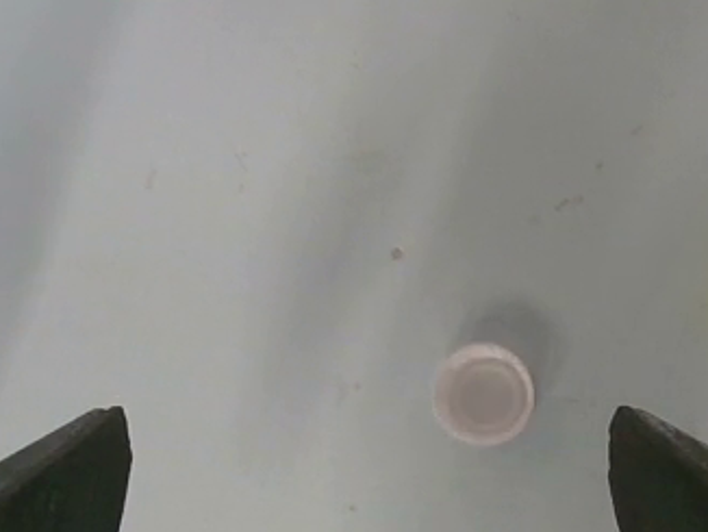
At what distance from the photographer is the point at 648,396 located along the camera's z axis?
0.834 feet

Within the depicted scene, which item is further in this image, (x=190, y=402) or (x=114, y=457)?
(x=190, y=402)

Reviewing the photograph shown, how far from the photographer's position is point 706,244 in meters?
0.254

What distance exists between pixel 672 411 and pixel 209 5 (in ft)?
0.727

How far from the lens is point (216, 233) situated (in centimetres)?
31.8

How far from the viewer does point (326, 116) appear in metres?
0.306

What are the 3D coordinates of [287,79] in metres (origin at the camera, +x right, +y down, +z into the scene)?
(-0.024, -0.067, 0.314)

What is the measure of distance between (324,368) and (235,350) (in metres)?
0.036

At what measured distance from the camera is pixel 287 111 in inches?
12.31

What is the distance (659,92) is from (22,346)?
0.258m

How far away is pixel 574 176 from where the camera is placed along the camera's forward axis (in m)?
0.271

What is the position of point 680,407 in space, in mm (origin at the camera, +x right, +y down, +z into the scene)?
(98, 42, 250)

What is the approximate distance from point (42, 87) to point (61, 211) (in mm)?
53

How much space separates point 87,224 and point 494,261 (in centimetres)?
16.4

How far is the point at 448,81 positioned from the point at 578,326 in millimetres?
94

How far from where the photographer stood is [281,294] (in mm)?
305

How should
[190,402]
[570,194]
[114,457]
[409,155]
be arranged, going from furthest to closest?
[190,402]
[409,155]
[570,194]
[114,457]

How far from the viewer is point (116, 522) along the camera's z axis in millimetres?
144

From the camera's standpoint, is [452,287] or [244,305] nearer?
[452,287]

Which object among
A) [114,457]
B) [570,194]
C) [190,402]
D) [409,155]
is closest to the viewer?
[114,457]

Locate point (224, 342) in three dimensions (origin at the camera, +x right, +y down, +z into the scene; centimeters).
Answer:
(-4.7, 2.8, 31.1)

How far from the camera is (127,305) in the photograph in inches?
12.97

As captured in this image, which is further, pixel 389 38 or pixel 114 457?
pixel 389 38
